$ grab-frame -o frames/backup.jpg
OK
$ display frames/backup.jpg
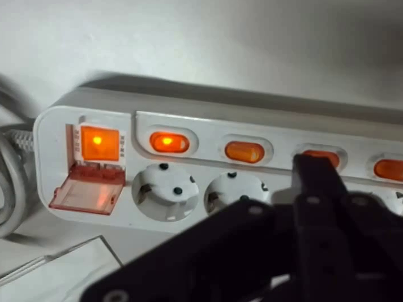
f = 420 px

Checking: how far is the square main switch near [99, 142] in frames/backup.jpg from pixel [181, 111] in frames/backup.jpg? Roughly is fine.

about 2 inches

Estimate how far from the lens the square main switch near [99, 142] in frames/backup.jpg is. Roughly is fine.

about 9 inches

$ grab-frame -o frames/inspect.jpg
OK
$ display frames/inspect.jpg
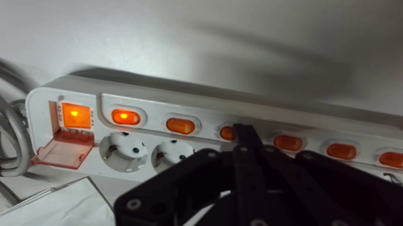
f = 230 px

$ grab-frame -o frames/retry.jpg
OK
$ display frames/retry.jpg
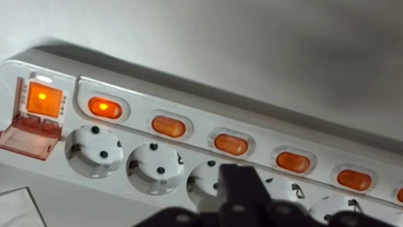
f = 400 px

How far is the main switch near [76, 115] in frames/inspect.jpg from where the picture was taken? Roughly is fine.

about 7 inches

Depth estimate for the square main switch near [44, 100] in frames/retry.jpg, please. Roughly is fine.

about 10 inches

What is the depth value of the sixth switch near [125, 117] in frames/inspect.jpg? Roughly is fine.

about 7 inches

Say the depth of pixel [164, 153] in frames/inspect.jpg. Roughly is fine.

about 8 inches

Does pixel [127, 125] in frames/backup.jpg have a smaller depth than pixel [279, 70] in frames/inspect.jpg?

no

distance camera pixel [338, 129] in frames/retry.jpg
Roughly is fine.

about 12 inches

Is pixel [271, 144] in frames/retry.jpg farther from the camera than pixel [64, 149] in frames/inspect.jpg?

yes

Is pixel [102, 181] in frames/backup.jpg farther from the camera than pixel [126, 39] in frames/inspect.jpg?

yes

